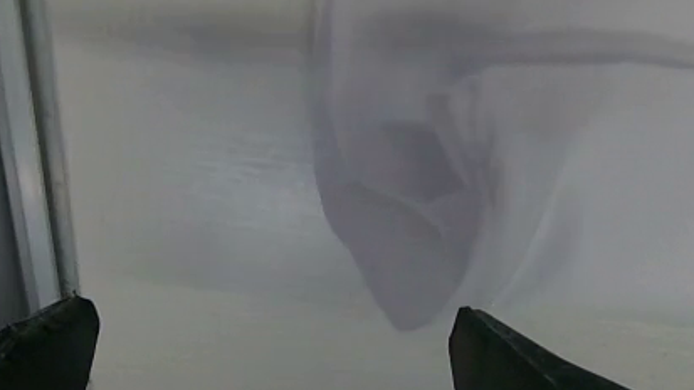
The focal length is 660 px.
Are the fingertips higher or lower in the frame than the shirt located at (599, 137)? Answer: lower
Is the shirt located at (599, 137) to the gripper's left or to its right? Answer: right
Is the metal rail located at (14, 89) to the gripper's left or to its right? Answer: left
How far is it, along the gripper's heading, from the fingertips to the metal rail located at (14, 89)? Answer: approximately 95 mm
